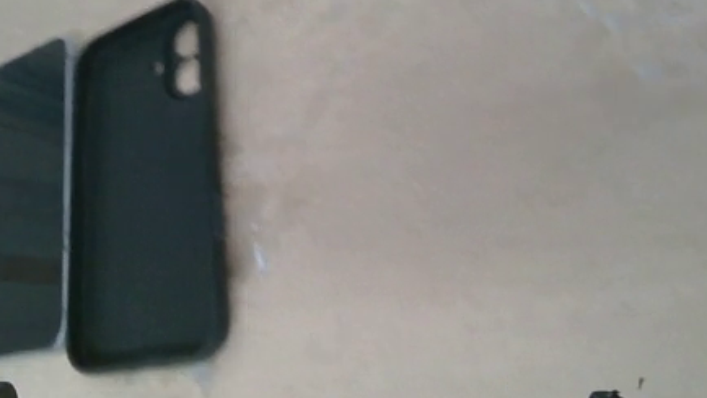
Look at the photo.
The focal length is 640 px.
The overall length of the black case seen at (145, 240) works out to 15.1 cm.
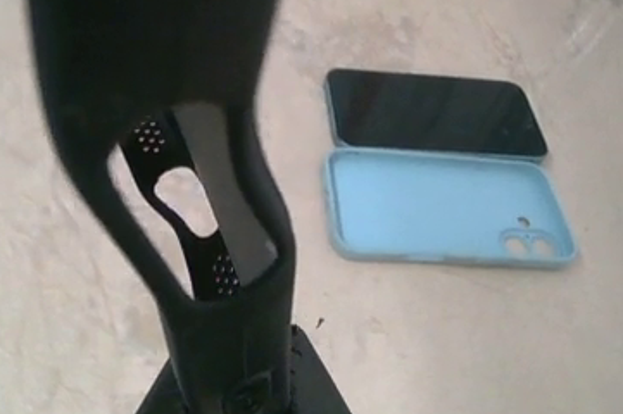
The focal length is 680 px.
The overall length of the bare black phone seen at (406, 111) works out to 14.6 cm.
